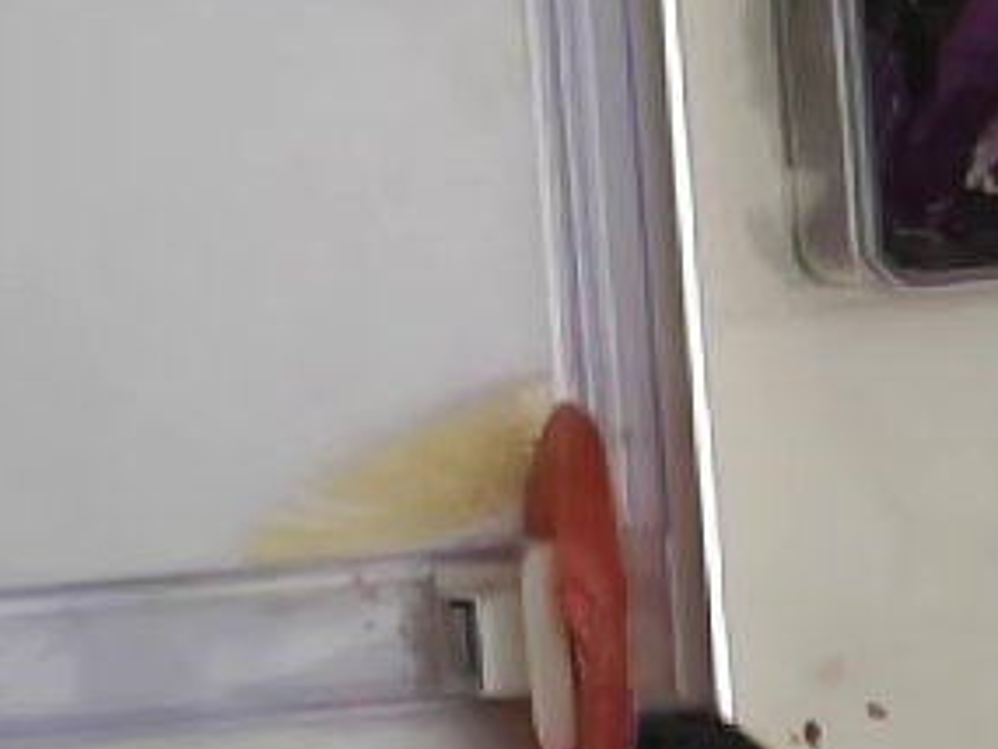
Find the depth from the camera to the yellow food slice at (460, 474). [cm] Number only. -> 37.6
